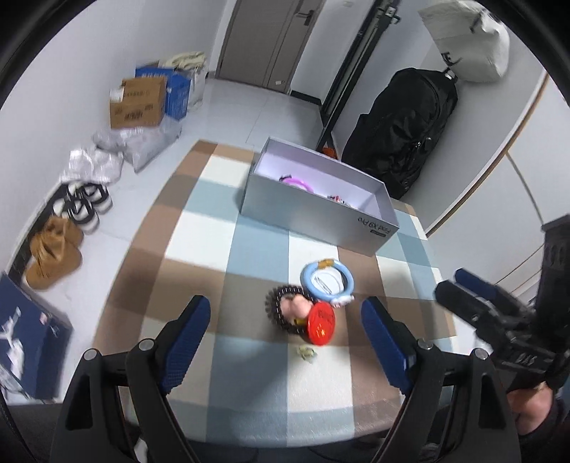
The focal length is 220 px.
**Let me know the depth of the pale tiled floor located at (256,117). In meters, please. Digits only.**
1.412

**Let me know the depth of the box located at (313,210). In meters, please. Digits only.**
0.235

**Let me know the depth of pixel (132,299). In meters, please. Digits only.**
0.155

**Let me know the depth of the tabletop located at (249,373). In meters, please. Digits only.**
0.154

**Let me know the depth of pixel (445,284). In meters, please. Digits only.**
0.121

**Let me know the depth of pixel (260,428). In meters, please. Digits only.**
0.126

